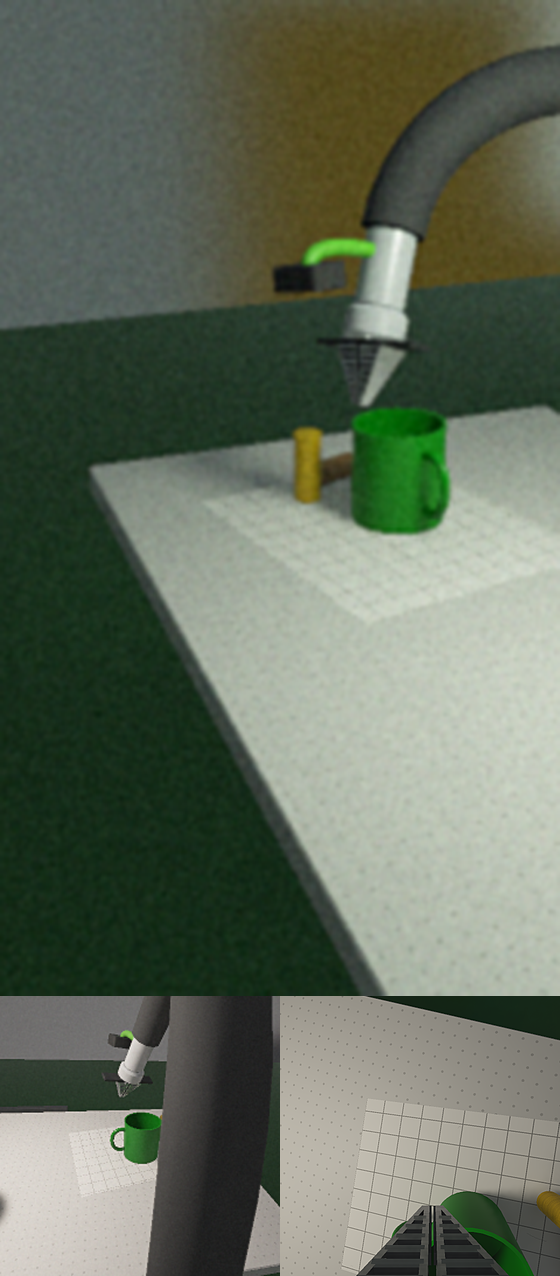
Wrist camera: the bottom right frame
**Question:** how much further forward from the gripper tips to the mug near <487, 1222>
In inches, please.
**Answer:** 1.3 in.

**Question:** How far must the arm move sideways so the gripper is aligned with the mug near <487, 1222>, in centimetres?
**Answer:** 4.6 cm right.

